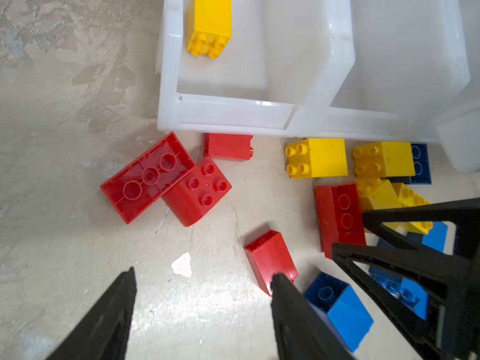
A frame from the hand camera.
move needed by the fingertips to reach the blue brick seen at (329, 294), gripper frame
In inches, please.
right by 4.2 in, down by 4.3 in and forward by 2.7 in

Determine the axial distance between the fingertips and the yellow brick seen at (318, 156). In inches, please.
4.6 in

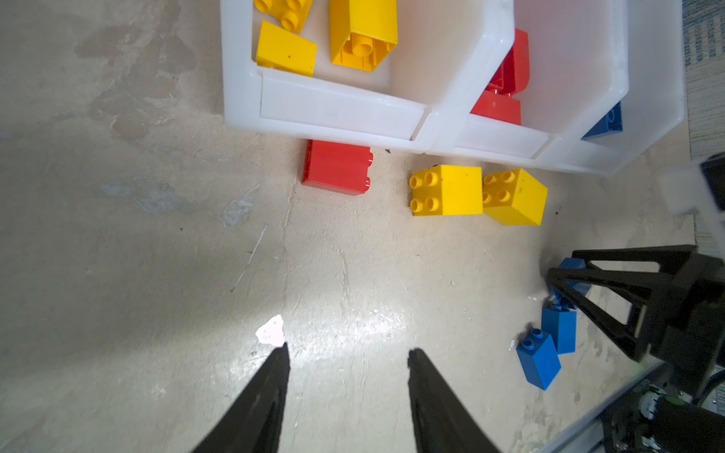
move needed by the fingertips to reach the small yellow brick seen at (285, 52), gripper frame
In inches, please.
left by 1.5 in, up by 4.0 in and forward by 4.0 in

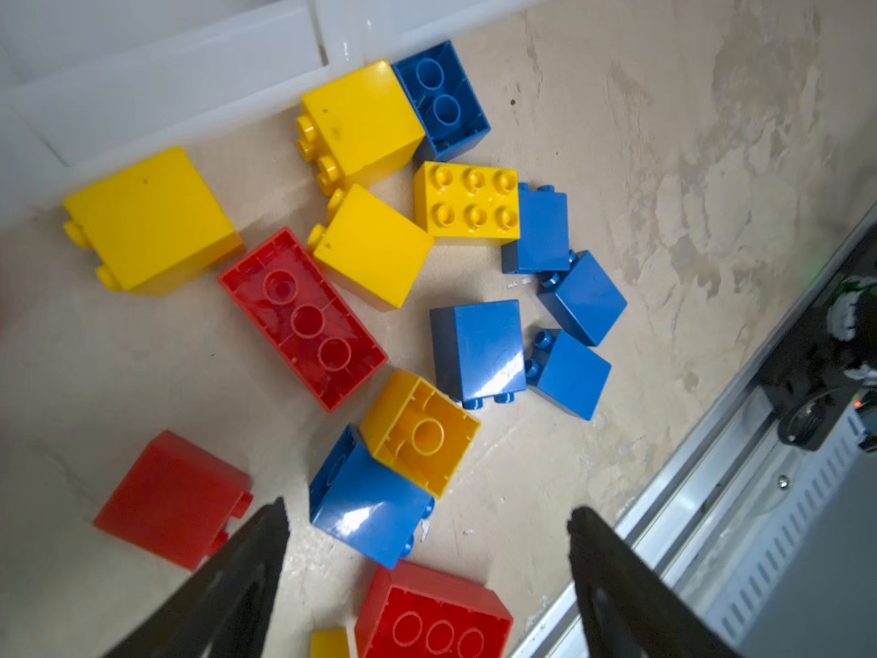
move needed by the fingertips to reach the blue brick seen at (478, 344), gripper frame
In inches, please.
right by 0.8 in, up by 0.3 in and forward by 2.9 in

